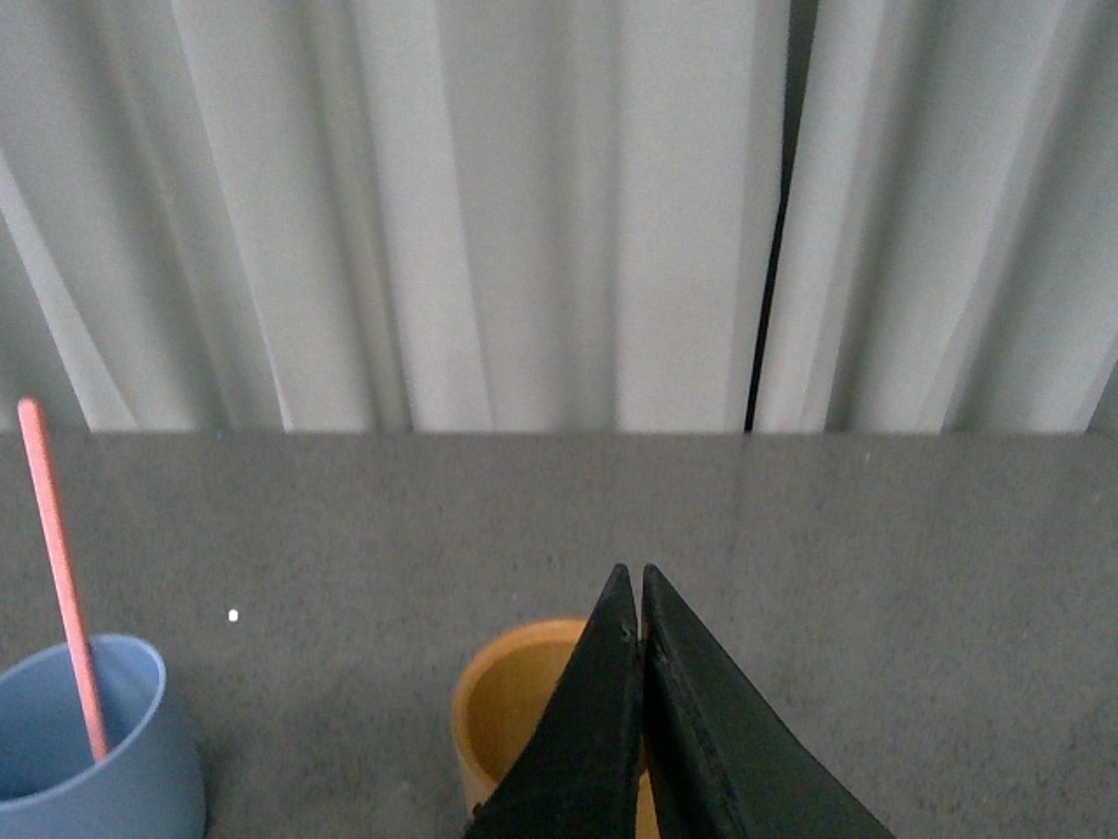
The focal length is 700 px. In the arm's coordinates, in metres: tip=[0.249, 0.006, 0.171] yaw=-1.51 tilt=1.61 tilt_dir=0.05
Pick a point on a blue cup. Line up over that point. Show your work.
Blue cup: at (142, 794)
Spot straight below the gripper: below the image
Offset right in the image ≈ -0.180 m
Offset up in the image ≈ 0.098 m
Image right, in the arm's axes = (cos(yaw), sin(yaw)) = (cos(-1.51), sin(-1.51)) = (0.061, -0.998)
Image up, in the arm's axes = (-sin(yaw), cos(yaw)) = (0.998, 0.061)
Move = offset right · image right + offset up · image up = -0.180 · (0.061, -0.998) + 0.098 · (0.998, 0.061) = (0.087, 0.186) m
Target = tip + move = (0.249, 0.006) + (0.087, 0.186) = (0.336, 0.192) m
Distance to move = √(0.087² + 0.186²) = 0.205 m
Lined up to begin with (within 0.02 m)? 0.205 ≥ 0.02, so no
